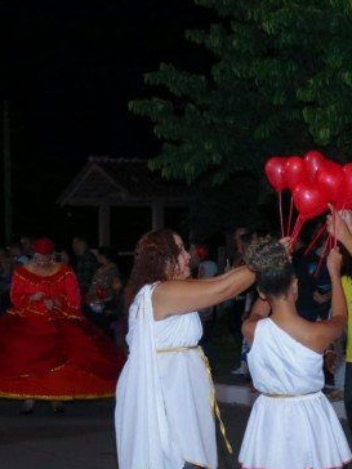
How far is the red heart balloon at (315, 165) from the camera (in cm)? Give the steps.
Edges: (313, 150), (313, 180)
Physical size ≈ 14.4 cm
Size in pixels = 180 − 150 = 30 px
Focal length ≈ 1430 px
Depth = focal length × physical size ÷ size in pixels = 1430 × 14.4 ÷ 30 = 686.4 cm
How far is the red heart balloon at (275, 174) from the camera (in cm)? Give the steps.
Edges: (276, 156), (276, 191)
Physical size ≈ 17.5 cm
Size in pixels = 191 − 156 = 35 px
Depth = focal length × physical size ÷ size in pixels = 1430 × 17.5 ÷ 35 = 715.0 cm
